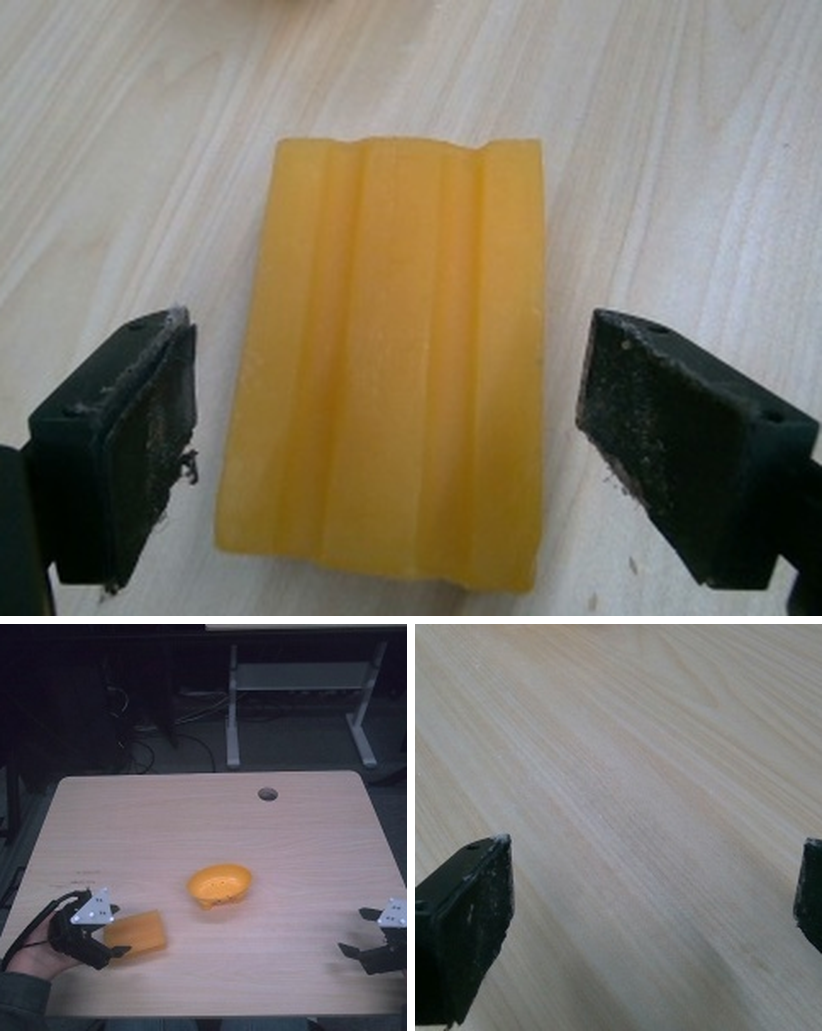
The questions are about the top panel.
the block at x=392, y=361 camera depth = 128 mm
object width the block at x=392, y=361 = 69 mm
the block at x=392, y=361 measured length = 104 mm
